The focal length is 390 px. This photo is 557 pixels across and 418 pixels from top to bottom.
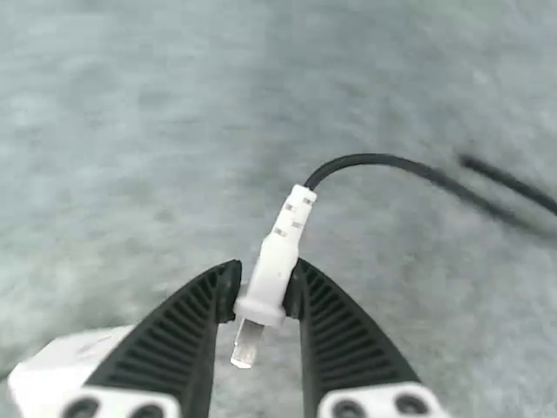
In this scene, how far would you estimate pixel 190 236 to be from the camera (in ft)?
0.522

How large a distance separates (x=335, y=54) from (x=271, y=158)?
0.046 metres

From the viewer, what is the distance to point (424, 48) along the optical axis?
0.477 ft

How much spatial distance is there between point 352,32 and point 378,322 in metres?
0.115

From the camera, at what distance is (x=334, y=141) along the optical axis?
0.152m

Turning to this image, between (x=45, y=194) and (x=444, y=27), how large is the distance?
0.166 metres

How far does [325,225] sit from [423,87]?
6.4 cm

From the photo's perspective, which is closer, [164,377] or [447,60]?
[164,377]

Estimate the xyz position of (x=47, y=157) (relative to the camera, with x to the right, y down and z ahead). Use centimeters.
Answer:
(-9.4, -2.1, 15.5)

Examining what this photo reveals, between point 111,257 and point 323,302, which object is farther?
point 111,257

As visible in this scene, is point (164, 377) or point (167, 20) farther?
point (167, 20)

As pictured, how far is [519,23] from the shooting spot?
0.470ft

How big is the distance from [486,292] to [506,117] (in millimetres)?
70

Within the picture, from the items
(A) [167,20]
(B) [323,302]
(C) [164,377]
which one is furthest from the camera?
(A) [167,20]

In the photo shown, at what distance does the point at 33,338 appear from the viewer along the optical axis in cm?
16.8

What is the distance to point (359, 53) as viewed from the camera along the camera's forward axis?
0.480 feet

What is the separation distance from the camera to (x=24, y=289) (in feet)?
0.539

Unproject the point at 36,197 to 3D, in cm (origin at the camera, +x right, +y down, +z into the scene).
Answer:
(-10.0, -0.5, 15.7)

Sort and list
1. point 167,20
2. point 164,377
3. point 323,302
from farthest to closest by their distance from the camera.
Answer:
point 167,20, point 323,302, point 164,377

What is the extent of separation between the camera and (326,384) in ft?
0.268

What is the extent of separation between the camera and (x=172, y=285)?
163 mm

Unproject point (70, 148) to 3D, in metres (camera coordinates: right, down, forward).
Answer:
(-0.085, -0.024, 0.154)
